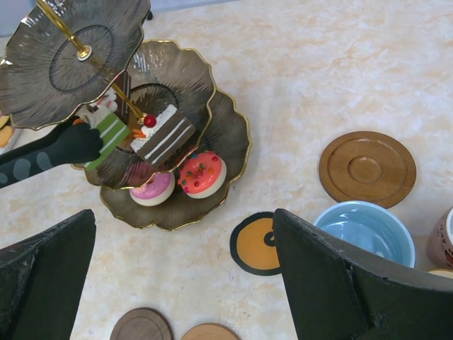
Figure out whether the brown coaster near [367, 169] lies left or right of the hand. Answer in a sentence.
With respect to the fingers, the brown coaster near [367, 169] is located on the right.
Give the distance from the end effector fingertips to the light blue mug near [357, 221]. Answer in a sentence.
Measured at the fingertips, my distance to the light blue mug near [357, 221] is 10.8 inches.
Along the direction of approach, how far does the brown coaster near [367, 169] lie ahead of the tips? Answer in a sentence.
Along the tool axis, the brown coaster near [367, 169] sits beyond the tool tip by 6.8 inches.
